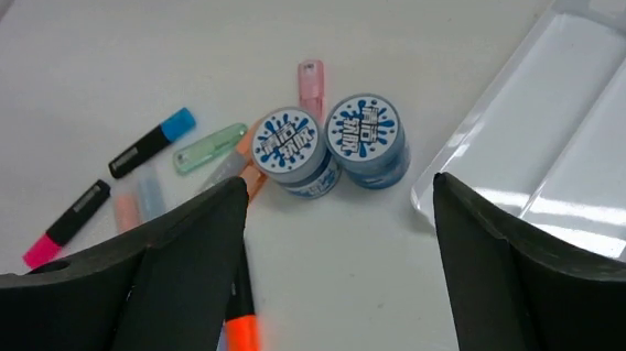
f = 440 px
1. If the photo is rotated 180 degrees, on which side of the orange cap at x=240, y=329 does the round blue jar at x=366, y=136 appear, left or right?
left
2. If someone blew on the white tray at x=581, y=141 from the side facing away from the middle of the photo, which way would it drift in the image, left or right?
left
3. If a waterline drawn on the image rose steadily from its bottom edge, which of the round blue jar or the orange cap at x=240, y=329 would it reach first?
the orange cap
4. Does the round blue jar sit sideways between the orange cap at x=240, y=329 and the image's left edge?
no
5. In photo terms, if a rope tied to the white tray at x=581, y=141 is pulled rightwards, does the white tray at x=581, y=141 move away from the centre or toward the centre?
away from the centre
